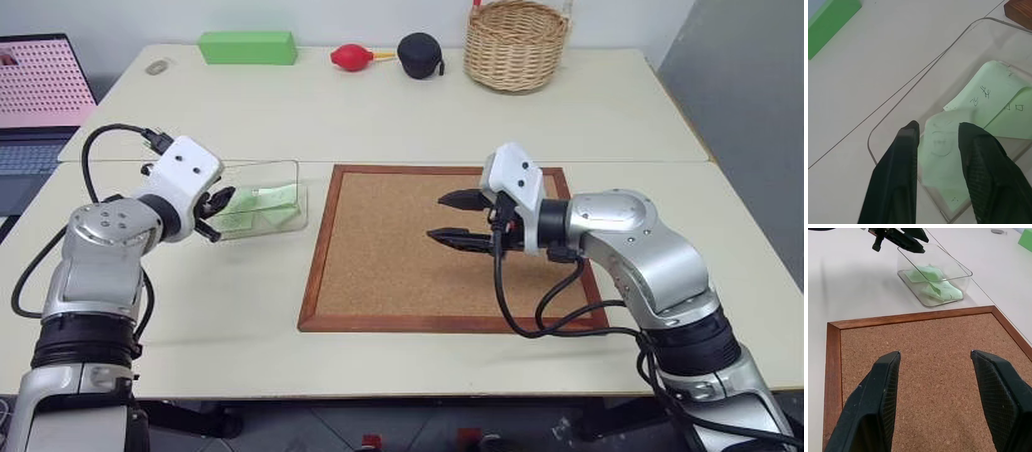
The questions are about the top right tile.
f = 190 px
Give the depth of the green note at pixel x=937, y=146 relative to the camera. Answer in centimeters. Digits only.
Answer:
16.4
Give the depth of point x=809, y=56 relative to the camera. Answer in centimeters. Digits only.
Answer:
47.6
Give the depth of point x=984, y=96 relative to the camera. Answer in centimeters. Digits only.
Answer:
17.5
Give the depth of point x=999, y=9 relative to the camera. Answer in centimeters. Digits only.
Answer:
22.5
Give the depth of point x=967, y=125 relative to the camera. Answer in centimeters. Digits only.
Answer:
9.2
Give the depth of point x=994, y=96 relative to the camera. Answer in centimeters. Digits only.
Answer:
16.9
